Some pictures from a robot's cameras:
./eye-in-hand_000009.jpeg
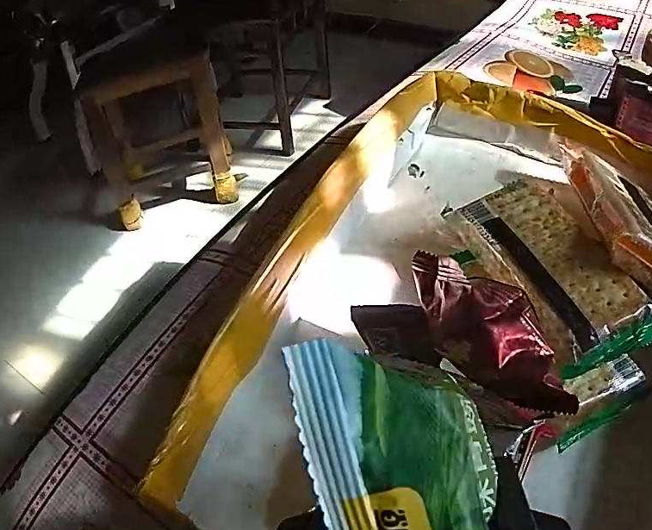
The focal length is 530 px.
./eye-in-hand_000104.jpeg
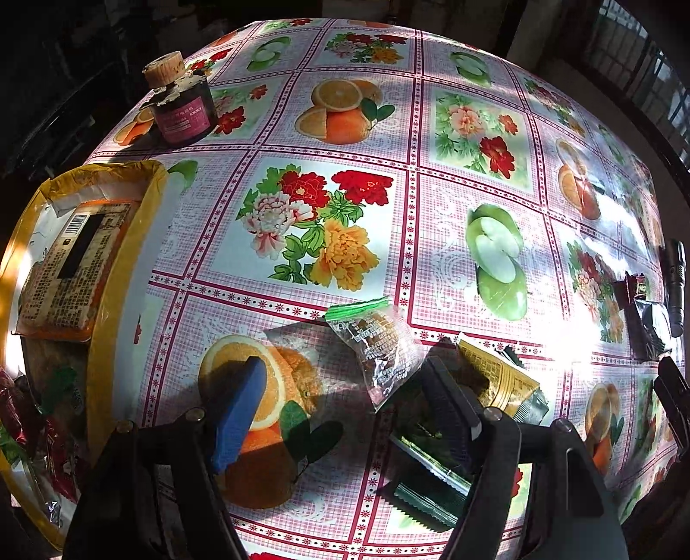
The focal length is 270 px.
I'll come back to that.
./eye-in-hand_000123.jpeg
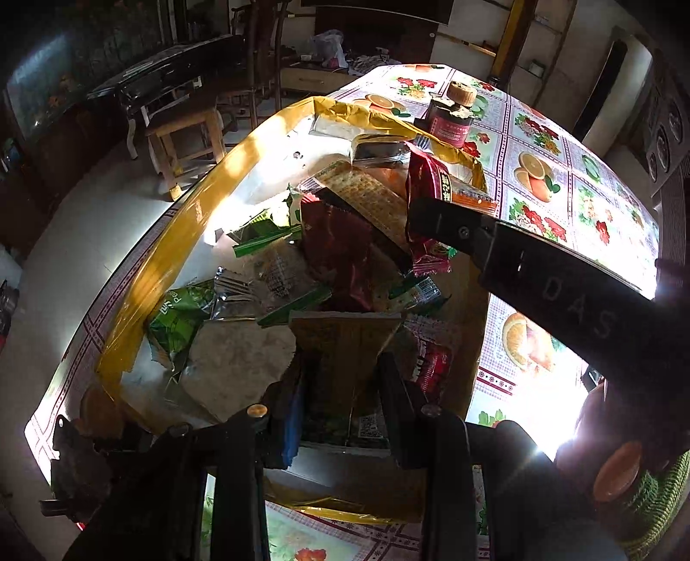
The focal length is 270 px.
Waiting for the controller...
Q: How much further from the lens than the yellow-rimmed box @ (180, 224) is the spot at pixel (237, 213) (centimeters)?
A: The gap is 5.3cm.
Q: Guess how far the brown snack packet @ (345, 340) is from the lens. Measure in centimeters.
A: Its depth is about 10.5cm.
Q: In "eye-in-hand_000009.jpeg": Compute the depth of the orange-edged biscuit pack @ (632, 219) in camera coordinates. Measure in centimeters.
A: The camera is 20.5cm from the orange-edged biscuit pack @ (632, 219).
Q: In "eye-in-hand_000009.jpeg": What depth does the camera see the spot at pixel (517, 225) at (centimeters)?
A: About 23.4cm.
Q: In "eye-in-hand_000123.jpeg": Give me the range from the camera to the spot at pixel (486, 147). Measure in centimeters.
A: That's 29.6cm.
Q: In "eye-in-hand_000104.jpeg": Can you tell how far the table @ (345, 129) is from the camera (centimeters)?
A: It's 18.9cm away.
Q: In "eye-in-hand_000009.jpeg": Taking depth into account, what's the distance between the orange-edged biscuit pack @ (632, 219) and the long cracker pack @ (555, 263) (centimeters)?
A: Approximately 4.1cm.
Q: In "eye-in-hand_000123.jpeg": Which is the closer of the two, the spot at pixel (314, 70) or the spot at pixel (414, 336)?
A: The spot at pixel (414, 336) is nearer the lens.
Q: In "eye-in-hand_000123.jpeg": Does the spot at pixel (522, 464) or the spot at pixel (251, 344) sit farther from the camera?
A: That would be the spot at pixel (251, 344).
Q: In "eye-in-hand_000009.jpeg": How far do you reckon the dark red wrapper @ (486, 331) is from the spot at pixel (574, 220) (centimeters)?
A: Around 9.9cm, point to point.
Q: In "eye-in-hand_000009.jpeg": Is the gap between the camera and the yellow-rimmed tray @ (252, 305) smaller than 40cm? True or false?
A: True.
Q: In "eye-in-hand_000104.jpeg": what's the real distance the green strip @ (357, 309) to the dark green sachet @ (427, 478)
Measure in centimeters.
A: 9.1cm
